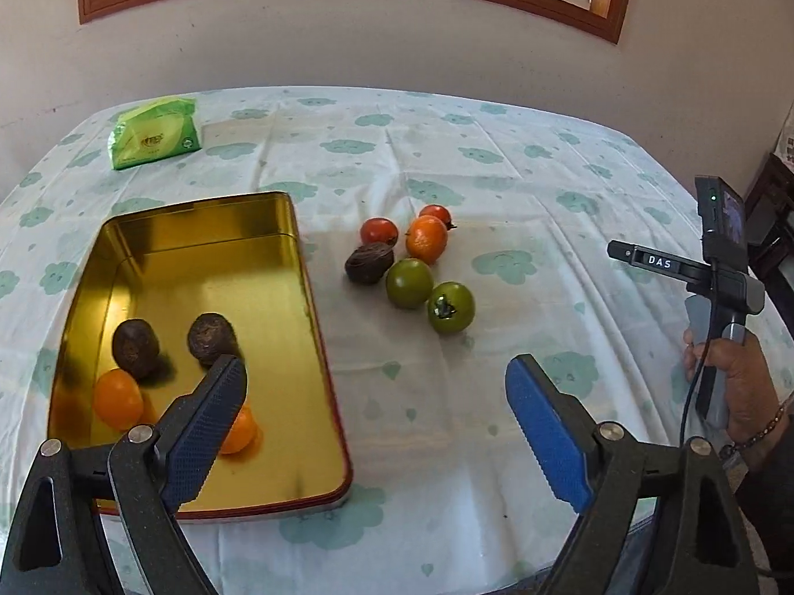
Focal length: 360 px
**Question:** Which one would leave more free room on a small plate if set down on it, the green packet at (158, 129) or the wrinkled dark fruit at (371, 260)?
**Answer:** the wrinkled dark fruit

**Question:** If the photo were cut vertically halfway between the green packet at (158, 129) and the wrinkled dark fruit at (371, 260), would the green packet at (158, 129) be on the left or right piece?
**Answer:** left

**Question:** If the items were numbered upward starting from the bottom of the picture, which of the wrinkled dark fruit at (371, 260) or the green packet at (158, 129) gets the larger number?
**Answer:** the green packet

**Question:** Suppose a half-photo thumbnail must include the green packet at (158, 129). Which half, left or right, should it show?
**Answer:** left

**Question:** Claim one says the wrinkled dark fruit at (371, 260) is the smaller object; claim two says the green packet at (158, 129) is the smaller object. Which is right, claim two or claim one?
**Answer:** claim one

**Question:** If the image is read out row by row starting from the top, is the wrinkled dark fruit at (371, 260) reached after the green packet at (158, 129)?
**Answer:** yes

